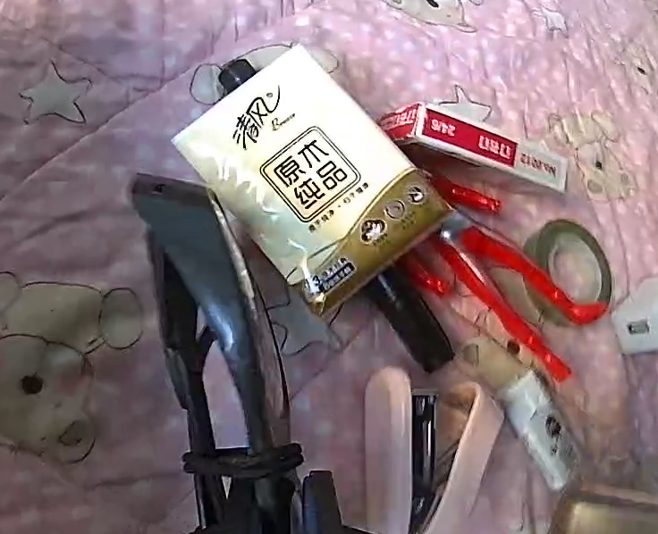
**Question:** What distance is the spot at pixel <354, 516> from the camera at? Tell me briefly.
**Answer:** Somewhere near 16.9cm.

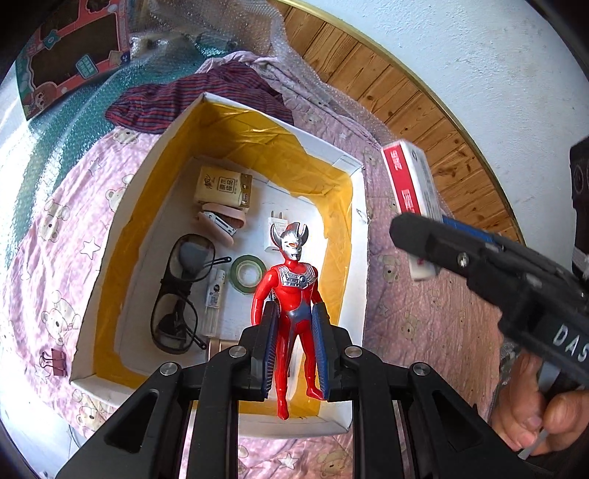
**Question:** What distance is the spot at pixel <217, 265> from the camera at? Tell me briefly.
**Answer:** Somewhere near 27.1cm.

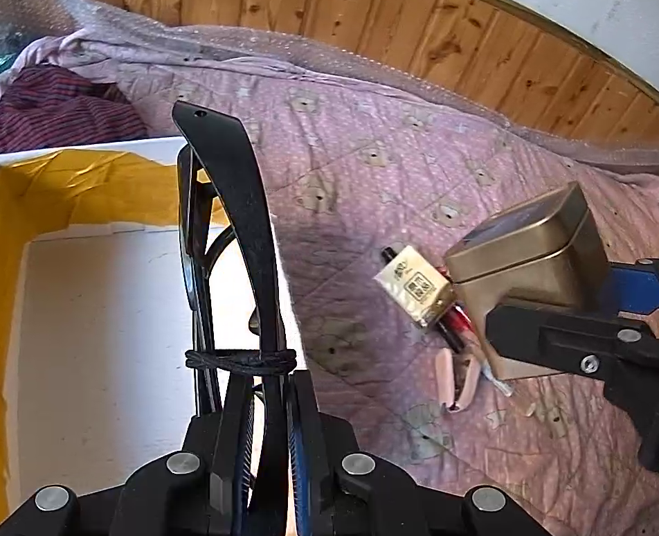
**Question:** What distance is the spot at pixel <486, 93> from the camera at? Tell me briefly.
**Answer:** Somewhere near 67.3cm.

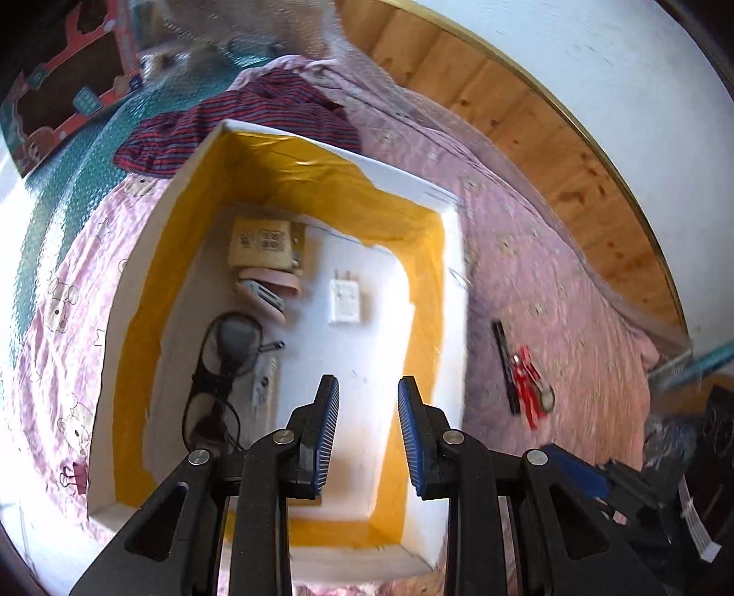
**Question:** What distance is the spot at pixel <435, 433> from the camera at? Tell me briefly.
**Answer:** Somewhere near 8.6cm.

